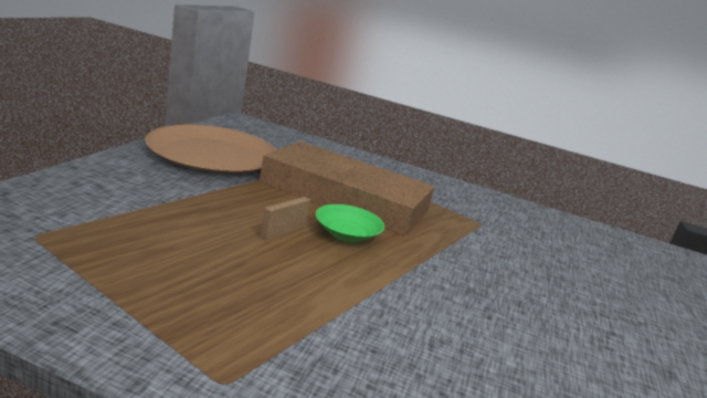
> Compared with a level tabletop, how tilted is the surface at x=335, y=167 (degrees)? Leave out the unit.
0
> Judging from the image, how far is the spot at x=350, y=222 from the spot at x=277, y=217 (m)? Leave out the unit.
0.12
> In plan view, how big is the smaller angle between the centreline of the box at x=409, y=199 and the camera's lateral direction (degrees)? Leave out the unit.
23
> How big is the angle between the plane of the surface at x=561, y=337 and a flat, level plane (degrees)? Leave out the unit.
0
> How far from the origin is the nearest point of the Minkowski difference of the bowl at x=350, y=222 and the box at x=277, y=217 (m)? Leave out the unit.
0.01
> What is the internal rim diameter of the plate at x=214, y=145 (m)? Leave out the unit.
0.20
